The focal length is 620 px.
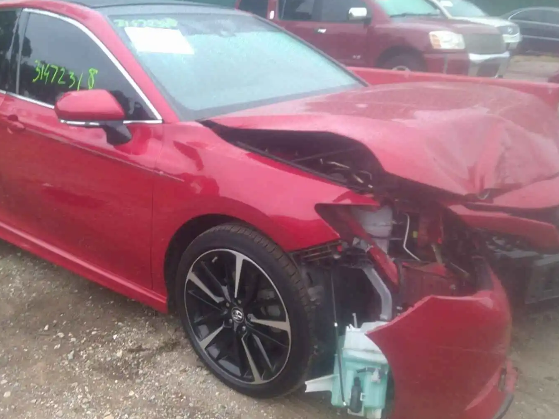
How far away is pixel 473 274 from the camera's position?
238 centimetres

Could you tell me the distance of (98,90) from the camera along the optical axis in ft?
8.99

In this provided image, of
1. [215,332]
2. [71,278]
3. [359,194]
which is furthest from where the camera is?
[71,278]

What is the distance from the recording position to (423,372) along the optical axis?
210 centimetres

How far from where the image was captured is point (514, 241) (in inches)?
97.0

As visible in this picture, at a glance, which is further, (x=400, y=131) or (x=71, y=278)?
(x=71, y=278)

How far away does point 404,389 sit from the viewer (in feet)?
6.96

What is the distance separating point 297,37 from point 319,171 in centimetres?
175

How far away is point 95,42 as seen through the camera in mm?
3039

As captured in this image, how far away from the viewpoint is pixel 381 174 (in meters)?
2.41

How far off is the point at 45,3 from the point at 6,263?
1673 mm

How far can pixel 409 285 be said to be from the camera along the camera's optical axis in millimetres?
2363

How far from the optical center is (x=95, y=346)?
309cm

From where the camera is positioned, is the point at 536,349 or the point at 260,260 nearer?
the point at 260,260

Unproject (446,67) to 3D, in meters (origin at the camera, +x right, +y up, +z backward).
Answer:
(2.16, 1.85, -8.31)

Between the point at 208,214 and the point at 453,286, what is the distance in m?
1.00

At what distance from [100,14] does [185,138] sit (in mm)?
983

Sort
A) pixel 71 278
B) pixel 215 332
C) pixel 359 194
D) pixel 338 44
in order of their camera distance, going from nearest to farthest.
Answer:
pixel 359 194 → pixel 215 332 → pixel 71 278 → pixel 338 44

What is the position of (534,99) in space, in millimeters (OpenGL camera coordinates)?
(1269, 550, -3211)

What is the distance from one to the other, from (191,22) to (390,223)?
5.57 feet

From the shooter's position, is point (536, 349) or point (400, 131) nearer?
point (400, 131)

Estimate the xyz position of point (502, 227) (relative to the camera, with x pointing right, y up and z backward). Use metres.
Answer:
(0.81, -0.07, -2.34)

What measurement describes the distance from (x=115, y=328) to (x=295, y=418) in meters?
1.16
